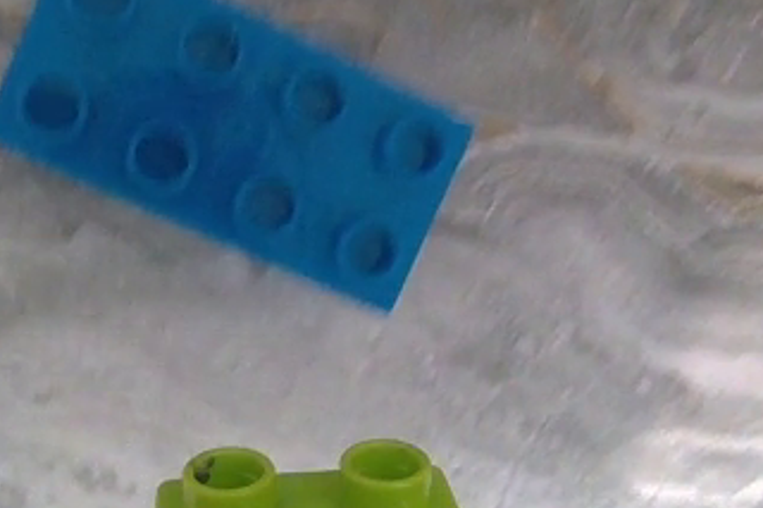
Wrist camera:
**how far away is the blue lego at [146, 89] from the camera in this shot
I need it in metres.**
About 0.130 m from the camera.

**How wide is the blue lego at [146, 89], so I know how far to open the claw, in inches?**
About 1.2 in across.

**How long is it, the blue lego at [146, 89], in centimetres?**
About 6.3 cm, I think.

